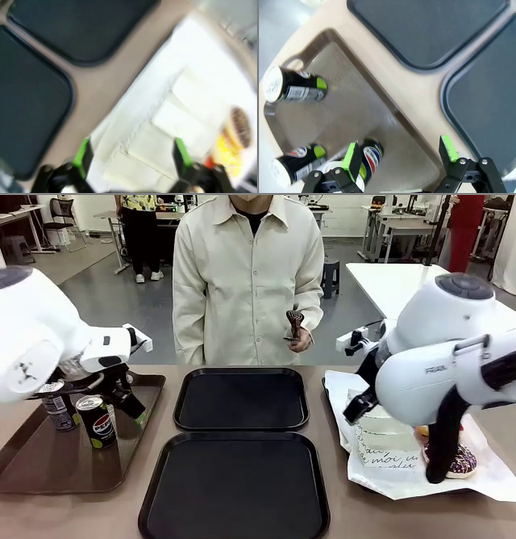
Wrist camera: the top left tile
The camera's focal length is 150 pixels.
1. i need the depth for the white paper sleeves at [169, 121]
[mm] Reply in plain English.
Along the camera's viewing axis, the white paper sleeves at [169, 121] is 185mm out.
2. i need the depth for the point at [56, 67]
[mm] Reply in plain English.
Along the camera's viewing axis, the point at [56, 67] is 185mm out.
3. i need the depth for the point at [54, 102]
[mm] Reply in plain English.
Along the camera's viewing axis, the point at [54, 102] is 184mm out.
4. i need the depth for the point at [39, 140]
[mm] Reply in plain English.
Along the camera's viewing axis, the point at [39, 140] is 183mm out.
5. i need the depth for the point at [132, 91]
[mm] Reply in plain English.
Along the camera's viewing axis, the point at [132, 91] is 187mm out.
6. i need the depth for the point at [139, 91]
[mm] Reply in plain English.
Along the camera's viewing axis, the point at [139, 91] is 187mm out.
